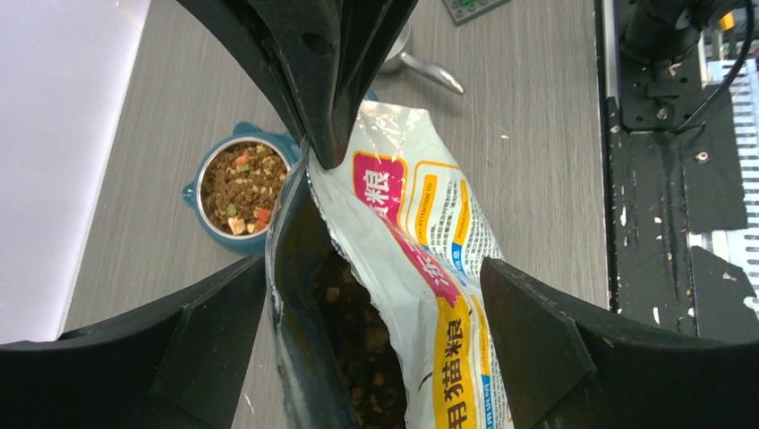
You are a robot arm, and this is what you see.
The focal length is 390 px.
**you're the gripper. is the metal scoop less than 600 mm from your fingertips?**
Yes

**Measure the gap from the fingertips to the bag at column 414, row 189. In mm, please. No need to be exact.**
69 mm

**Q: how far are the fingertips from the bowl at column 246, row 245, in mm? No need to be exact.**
319 mm

